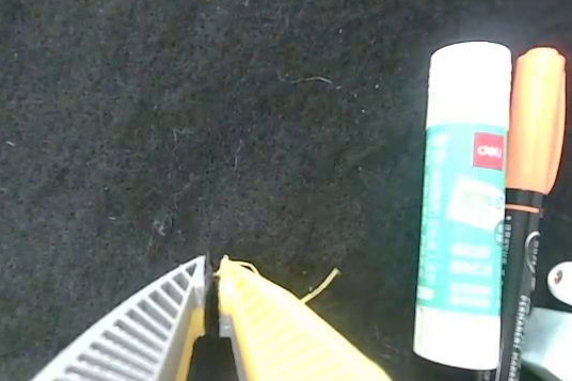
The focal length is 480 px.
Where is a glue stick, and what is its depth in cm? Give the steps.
Position in the image: (470, 74)
Edges: (455, 366), (473, 42)
Apparent size = sqrt((473 - 455)**2 + (366 - 42)**2) = 324 px
Actual size ~ 8.1 cm
Distance from the camera = focal length * actual size / apparent size = 480 * 8.1 / 324 = 12.0 cm
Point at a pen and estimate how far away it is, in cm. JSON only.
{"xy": [539, 88], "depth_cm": 13.3}
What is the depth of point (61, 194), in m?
0.146
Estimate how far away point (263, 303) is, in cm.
11.2
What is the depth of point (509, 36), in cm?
15.0
